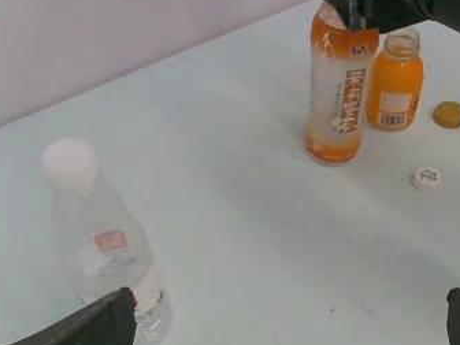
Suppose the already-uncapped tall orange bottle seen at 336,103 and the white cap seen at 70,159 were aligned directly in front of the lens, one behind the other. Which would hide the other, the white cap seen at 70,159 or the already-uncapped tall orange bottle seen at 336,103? the white cap
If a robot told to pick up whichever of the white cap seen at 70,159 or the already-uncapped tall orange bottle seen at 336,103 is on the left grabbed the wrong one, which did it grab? the already-uncapped tall orange bottle
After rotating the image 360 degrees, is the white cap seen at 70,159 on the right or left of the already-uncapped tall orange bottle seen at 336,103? left
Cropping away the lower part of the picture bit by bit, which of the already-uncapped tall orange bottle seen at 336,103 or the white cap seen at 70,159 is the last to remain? the already-uncapped tall orange bottle
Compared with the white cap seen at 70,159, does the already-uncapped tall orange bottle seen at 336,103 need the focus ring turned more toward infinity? yes
